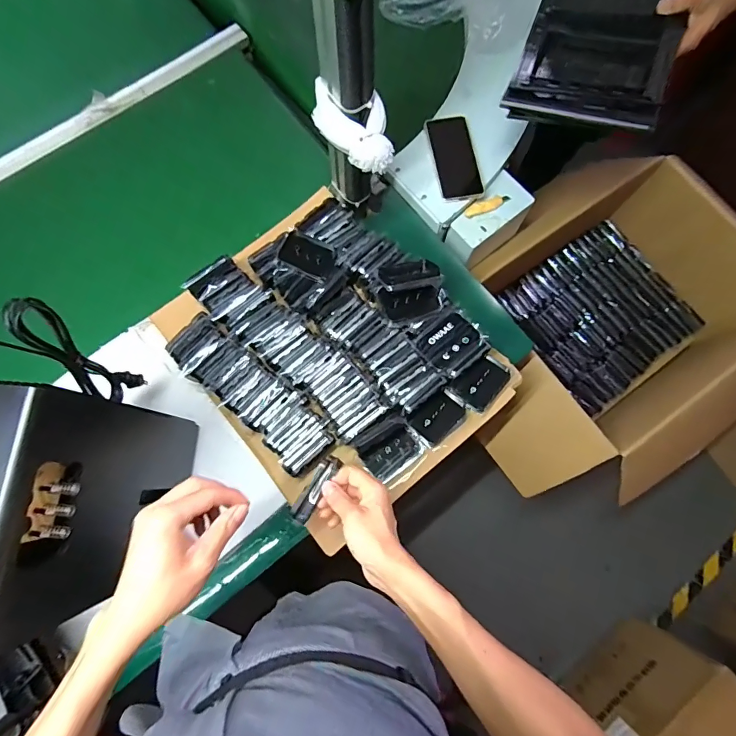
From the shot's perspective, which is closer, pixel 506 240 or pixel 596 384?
pixel 506 240

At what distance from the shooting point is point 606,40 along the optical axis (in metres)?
0.626

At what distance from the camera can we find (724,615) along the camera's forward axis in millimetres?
1327

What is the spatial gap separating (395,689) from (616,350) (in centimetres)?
91.6

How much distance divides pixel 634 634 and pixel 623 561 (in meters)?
0.247

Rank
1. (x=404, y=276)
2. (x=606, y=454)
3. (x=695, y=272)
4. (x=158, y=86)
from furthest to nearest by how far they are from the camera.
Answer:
(x=695, y=272), (x=158, y=86), (x=606, y=454), (x=404, y=276)

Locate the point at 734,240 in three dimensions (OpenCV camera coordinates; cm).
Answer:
(75.8, -26.3, 86.5)

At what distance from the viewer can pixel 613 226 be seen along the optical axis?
107.1 cm

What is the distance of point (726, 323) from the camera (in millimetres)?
931

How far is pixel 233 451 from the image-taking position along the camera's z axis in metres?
0.686

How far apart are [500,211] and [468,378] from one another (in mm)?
323

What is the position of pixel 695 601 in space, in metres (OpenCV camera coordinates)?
(1.098, 0.783, 1.404)

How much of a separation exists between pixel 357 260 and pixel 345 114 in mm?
202

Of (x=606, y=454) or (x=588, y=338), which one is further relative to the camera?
(x=588, y=338)

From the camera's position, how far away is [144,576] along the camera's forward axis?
0.344 metres

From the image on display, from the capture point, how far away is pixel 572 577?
1.429m

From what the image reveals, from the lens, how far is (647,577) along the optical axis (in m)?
1.352

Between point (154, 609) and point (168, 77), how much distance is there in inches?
36.73

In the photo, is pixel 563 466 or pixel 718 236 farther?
pixel 718 236

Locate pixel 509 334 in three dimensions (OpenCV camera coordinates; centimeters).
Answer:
(23.8, -5.6, 70.5)

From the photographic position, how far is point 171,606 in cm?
34.1

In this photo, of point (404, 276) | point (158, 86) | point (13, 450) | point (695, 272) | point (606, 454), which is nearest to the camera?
point (13, 450)

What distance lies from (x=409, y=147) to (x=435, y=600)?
2.359 feet
